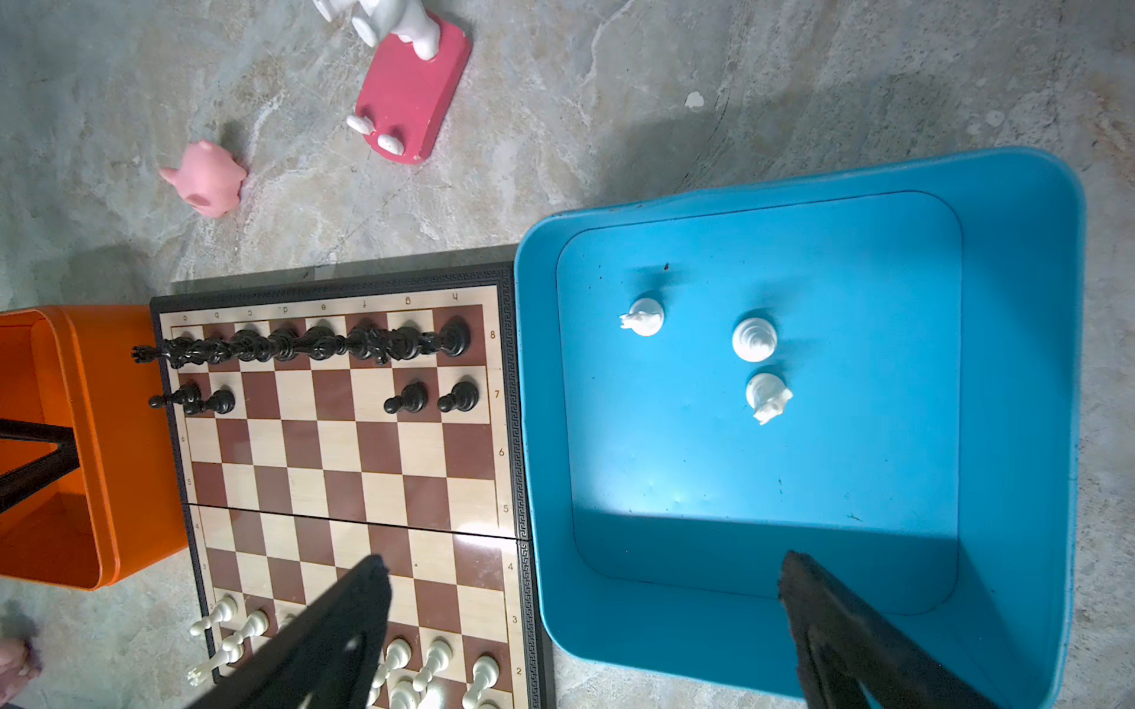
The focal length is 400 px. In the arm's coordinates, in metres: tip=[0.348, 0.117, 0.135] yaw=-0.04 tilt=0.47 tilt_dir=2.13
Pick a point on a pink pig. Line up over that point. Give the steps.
Pink pig: pixel (210, 175)
Going straight down, the gripper lands at: (642, 430)
Gap right in the picture ≈ -0.270 m
Gap up in the picture ≈ 0.139 m
Picture right, in the arm's axes = (cos(yaw), sin(yaw)) = (cos(-0.04), sin(-0.04)) = (0.999, -0.040)
Picture up, in the arm's axes = (-sin(yaw), cos(yaw)) = (0.040, 0.999)
Move = gap right × picture right + gap up × picture up = -0.270 × (0.999, -0.040) + 0.139 × (0.040, 0.999) = (-0.264, 0.150) m
Target = tip + move = (0.348, 0.117) + (-0.264, 0.150) = (0.084, 0.267) m
Distance to move = √((-0.264)² + 0.150²) = 0.304 m
Lined up to begin with (within 0.02 m)? 0.304 ≥ 0.02, so no
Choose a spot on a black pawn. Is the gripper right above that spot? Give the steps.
Black pawn: pixel (408, 402)
Going straight down, the gripper lands at: (642, 430)
Gap right in the picture ≈ -0.128 m
Gap up in the picture ≈ 0.012 m
Picture right, in the arm's axes = (cos(yaw), sin(yaw)) = (cos(-0.04), sin(-0.04)) = (0.999, -0.040)
Picture up, in the arm's axes = (-sin(yaw), cos(yaw)) = (0.040, 0.999)
Move = gap right × picture right + gap up × picture up = -0.128 × (0.999, -0.040) + 0.012 × (0.040, 0.999) = (-0.127, 0.017) m
Target = tip + move = (0.348, 0.117) + (-0.127, 0.017) = (0.221, 0.134) m
Distance to move = √((-0.127)² + 0.017²) = 0.128 m
Lined up (within 0.02 m)? 0.128 ≥ 0.02, so no
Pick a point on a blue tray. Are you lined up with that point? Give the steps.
Blue tray: pixel (912, 272)
Going straight down, the gripper lands at: (642, 430)
Gap right in the picture ≈ 0.117 m
Gap up in the picture ≈ 0.075 m
Picture right, in the arm's axes = (cos(yaw), sin(yaw)) = (cos(-0.04), sin(-0.04)) = (0.999, -0.040)
Picture up, in the arm's axes = (-sin(yaw), cos(yaw)) = (0.040, 0.999)
Move = gap right × picture right + gap up × picture up = 0.117 × (0.999, -0.040) + 0.075 × (0.040, 0.999) = (0.120, 0.070) m
Target = tip + move = (0.348, 0.117) + (0.120, 0.070) = (0.468, 0.187) m
Distance to move = √(0.120² + 0.070²) = 0.139 m
Lined up (within 0.02 m)? 0.139 ≥ 0.02, so no
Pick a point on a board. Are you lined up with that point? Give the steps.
Board: pixel (321, 481)
Going straight down, the gripper lands at: (642, 430)
Gap right in the picture ≈ -0.207 m
Gap up in the picture ≈ -0.044 m
Picture right, in the arm's axes = (cos(yaw), sin(yaw)) = (cos(-0.04), sin(-0.04)) = (0.999, -0.040)
Picture up, in the arm's axes = (-sin(yaw), cos(yaw)) = (0.040, 0.999)
Move = gap right × picture right + gap up × picture up = -0.207 × (0.999, -0.040) + (-0.044) × (0.040, 0.999) = (-0.209, -0.036) m
Target = tip + move = (0.348, 0.117) + (-0.209, -0.036) = (0.139, 0.081) m
Distance to move = √((-0.209)² + (-0.036)²) = 0.212 m
Lined up (within 0.02 m)? 0.212 ≥ 0.02, so no
